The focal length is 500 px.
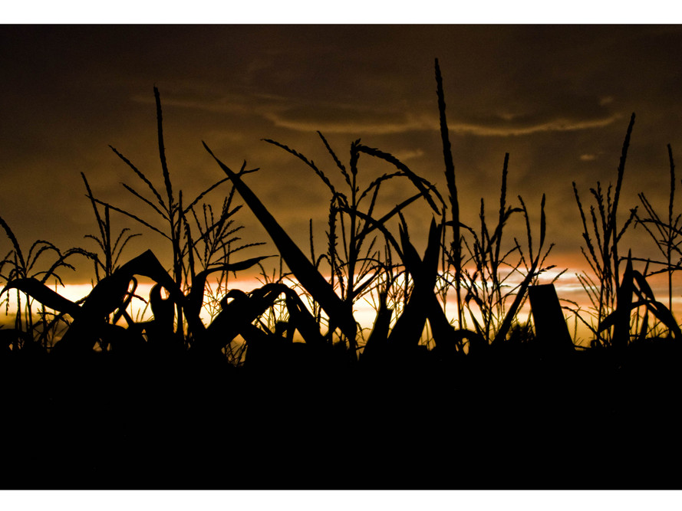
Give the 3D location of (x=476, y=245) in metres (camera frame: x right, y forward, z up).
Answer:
(0.46, 1.66, 0.03)

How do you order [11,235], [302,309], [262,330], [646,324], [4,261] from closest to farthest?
[302,309]
[262,330]
[646,324]
[11,235]
[4,261]

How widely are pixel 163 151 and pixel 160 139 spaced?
0.04 metres

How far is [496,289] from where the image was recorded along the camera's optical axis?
163 centimetres

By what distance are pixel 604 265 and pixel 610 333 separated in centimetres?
25

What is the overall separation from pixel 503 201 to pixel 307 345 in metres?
0.68

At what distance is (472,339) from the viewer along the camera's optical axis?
1070 millimetres

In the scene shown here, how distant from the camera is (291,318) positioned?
1070 millimetres

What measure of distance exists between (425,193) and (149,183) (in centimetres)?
75

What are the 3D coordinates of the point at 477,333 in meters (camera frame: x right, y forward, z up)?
(0.30, 1.09, -0.17)

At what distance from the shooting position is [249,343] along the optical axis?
1037mm

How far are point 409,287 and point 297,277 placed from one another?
3.25 ft

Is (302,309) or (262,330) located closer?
(302,309)

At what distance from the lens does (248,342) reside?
1.04 m

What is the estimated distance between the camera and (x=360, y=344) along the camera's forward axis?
75.6 inches

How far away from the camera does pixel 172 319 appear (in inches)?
42.0

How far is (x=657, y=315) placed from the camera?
122 cm

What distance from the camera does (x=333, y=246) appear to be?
5.33 feet

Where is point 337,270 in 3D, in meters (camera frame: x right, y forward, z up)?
(-0.01, 1.61, -0.05)

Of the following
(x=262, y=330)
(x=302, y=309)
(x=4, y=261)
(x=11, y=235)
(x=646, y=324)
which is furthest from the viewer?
(x=4, y=261)

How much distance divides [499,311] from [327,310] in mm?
1014

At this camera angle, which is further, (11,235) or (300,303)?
(11,235)

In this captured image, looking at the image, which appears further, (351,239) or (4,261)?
(4,261)
